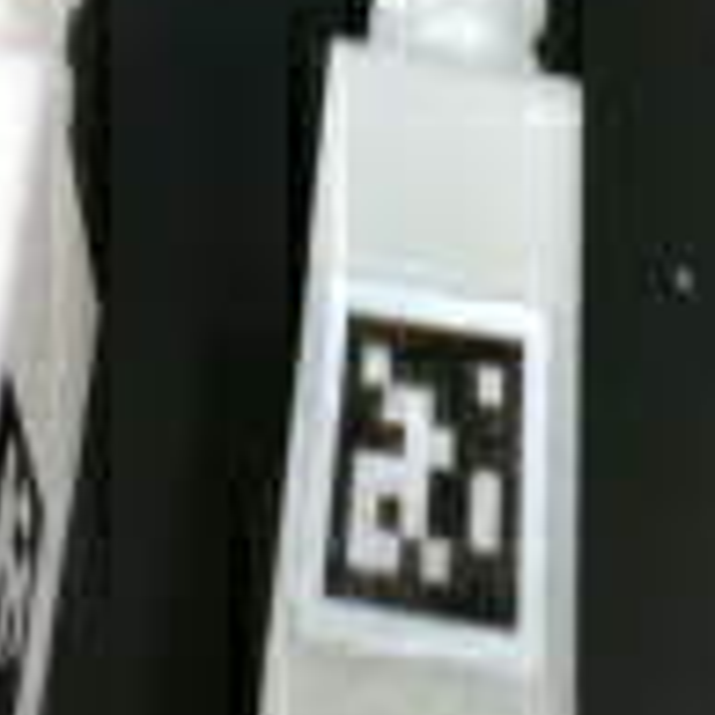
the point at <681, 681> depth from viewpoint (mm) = 145
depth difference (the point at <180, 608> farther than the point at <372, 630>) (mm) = 35
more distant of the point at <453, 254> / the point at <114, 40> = point at <114, 40>
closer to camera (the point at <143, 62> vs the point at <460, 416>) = point at <460, 416>
